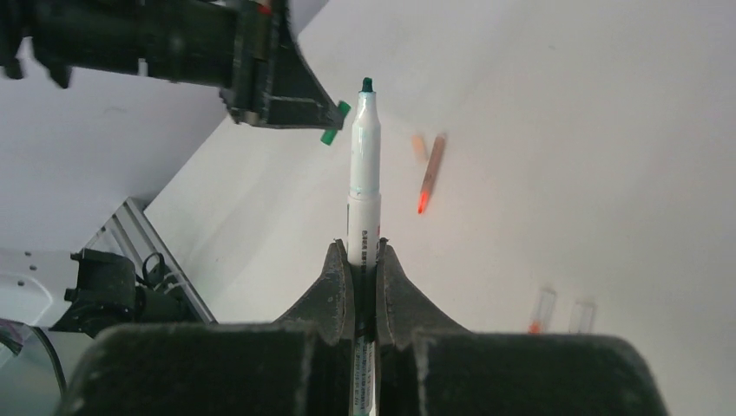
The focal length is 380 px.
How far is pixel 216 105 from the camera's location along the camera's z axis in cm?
72.2

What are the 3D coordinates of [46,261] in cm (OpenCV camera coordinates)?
(-32.8, 5.4, 37.4)

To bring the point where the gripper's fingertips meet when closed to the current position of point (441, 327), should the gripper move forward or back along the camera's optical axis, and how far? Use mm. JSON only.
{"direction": "back", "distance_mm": 77}

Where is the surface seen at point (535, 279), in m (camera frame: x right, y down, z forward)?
(0.152, 0.066, 0.345)

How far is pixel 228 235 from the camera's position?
542 millimetres

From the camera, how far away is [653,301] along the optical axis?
0.300m

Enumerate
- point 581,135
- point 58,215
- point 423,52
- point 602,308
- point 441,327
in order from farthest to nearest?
point 58,215 > point 423,52 > point 581,135 > point 602,308 > point 441,327

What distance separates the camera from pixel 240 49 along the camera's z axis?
255mm

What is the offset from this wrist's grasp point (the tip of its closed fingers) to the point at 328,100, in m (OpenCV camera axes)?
(-0.036, -0.111, 0.179)

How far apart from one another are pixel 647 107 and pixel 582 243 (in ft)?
0.529

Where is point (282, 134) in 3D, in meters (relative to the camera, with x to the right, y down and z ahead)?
(-0.140, -0.116, 0.593)

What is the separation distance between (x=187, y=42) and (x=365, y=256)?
0.698 ft

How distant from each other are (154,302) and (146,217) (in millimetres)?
240

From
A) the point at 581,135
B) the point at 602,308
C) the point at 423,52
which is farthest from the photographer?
the point at 423,52

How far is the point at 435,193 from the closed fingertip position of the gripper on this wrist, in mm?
292

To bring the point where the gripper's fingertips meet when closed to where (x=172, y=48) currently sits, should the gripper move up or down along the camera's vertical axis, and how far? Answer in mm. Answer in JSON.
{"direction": "up", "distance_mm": 120}

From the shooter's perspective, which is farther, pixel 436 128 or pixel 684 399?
pixel 436 128

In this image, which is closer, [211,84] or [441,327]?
[441,327]

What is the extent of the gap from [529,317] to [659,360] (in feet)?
0.311

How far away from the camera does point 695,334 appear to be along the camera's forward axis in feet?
0.920

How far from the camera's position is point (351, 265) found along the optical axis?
11.5cm

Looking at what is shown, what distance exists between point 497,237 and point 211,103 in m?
0.596

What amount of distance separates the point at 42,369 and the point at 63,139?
0.362 meters

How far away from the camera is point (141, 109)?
2.099ft

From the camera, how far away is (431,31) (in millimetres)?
557

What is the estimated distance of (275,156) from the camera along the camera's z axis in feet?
1.889
